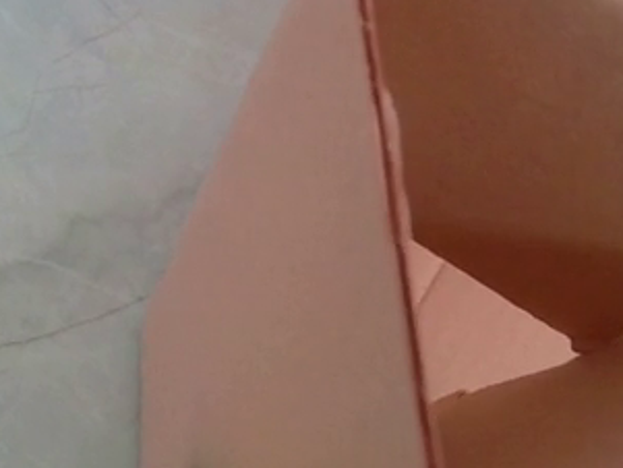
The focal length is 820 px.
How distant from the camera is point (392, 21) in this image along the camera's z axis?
77 millimetres

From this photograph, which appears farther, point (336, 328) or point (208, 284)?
point (208, 284)

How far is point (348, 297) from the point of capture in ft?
0.207

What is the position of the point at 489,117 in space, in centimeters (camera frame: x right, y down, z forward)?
(1.8, -1.2, 8.1)

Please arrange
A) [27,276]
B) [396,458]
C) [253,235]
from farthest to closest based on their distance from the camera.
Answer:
[27,276] > [253,235] > [396,458]

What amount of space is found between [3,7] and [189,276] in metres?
0.082

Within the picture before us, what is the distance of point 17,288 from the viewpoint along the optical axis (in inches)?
5.43

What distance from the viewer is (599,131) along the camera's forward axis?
76mm

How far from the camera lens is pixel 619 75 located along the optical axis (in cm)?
7.0

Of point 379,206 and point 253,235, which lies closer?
point 379,206

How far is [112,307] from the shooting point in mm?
141

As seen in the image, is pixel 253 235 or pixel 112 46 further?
pixel 112 46

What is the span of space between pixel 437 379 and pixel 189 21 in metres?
0.088

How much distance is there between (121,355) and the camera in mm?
138

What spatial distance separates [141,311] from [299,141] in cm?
7.5

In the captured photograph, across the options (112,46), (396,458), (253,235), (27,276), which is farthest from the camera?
(112,46)

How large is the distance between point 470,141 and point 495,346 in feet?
0.259

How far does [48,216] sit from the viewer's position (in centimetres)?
14.4

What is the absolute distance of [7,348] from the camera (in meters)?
0.134

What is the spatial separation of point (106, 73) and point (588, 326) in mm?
103

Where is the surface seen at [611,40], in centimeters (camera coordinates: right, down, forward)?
(2.5, -1.6, 6.8)

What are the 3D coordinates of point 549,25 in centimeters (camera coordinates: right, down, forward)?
(2.0, -1.8, 7.0)
